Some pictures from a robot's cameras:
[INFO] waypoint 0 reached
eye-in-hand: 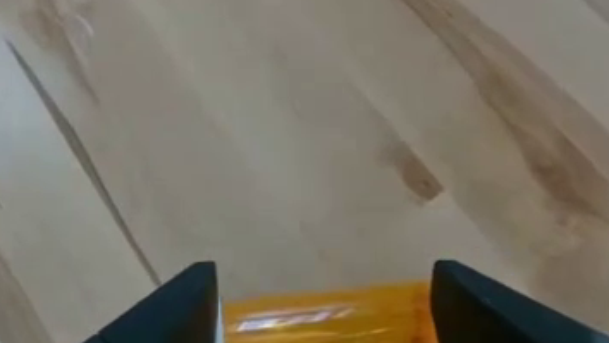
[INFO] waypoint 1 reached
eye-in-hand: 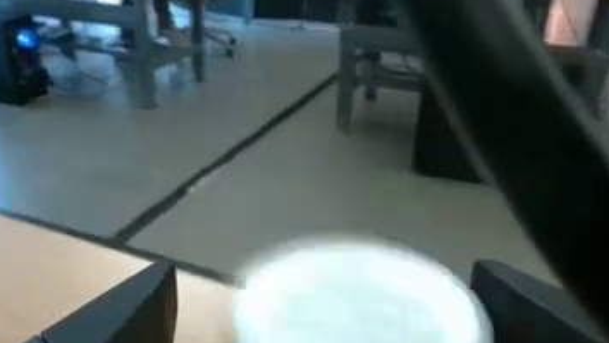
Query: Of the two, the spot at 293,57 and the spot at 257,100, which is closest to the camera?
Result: The spot at 257,100
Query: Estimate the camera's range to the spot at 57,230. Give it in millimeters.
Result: 2040mm
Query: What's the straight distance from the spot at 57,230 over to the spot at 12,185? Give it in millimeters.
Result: 440mm
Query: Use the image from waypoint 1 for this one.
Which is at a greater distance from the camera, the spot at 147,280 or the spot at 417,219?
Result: The spot at 417,219
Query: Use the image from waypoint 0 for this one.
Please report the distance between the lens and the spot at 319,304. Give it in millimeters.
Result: 153mm
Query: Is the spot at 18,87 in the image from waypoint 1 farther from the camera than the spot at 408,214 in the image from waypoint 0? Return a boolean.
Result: True
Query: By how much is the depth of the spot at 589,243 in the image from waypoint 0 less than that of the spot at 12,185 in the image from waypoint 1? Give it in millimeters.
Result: 2138mm
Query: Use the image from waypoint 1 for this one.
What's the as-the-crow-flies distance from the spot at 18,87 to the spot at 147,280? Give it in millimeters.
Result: 3450mm
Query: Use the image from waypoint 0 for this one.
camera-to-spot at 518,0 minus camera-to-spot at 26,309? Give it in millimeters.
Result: 49mm
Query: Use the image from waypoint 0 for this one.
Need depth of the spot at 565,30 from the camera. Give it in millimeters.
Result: 198mm
